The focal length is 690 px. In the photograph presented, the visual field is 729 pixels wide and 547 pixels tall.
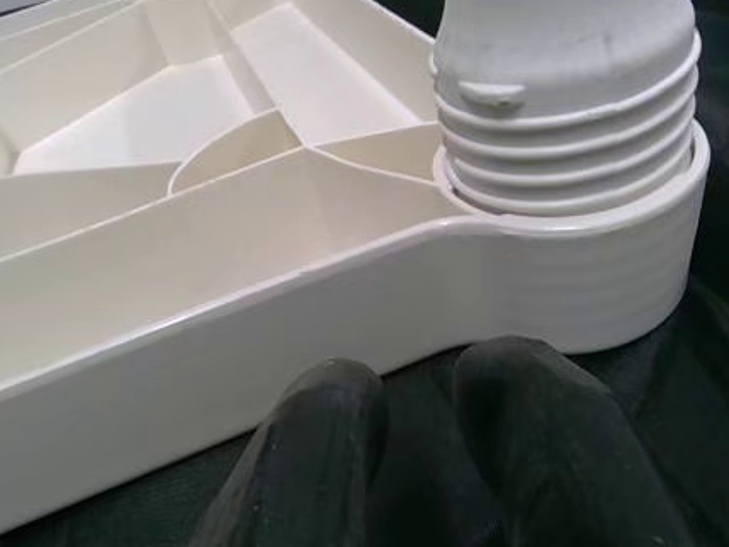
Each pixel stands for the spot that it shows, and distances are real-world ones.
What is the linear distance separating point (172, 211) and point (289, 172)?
2.8 centimetres

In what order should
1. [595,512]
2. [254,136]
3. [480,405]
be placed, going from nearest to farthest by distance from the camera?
[595,512]
[480,405]
[254,136]

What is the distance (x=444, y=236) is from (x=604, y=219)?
27 millimetres

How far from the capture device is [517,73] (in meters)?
0.11

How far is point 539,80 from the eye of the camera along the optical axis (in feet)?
0.35

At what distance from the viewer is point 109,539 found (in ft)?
0.42

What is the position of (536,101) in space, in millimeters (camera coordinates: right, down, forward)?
(27, -27, 108)

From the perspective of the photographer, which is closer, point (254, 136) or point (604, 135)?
point (604, 135)

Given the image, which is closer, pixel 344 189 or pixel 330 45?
pixel 344 189

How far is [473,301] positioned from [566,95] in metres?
0.04

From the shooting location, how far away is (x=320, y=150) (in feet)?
0.52

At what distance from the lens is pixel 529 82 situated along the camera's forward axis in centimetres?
10.8

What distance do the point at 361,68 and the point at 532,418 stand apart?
219mm

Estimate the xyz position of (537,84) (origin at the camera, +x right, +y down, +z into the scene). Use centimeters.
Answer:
(2.7, -2.9, 10.7)

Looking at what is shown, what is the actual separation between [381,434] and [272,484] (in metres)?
0.02

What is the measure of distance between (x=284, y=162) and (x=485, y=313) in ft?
0.19

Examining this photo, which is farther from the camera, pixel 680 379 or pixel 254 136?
pixel 254 136

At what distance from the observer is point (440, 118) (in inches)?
4.88

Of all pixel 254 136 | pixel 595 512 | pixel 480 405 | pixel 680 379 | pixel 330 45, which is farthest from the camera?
pixel 330 45

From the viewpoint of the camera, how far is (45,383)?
115 millimetres

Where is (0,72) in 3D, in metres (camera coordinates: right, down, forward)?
(-0.158, -0.087, 0.300)

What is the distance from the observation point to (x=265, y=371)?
5.06 inches

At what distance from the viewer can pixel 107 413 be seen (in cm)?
12.4
